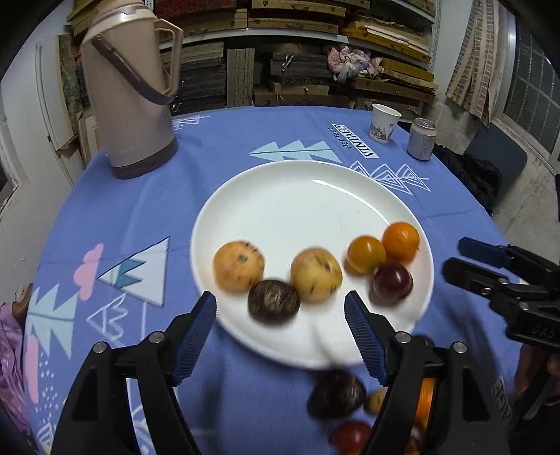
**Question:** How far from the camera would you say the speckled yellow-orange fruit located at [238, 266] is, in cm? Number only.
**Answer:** 17.6

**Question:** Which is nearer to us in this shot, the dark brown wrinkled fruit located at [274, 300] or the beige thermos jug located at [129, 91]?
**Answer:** dark brown wrinkled fruit

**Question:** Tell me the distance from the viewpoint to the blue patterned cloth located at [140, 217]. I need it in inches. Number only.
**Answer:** 10.3

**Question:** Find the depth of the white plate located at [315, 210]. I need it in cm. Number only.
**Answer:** 26.8

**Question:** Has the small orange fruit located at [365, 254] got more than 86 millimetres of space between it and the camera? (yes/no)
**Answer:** yes

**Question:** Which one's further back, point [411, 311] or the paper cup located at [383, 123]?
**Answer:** paper cup located at [383, 123]

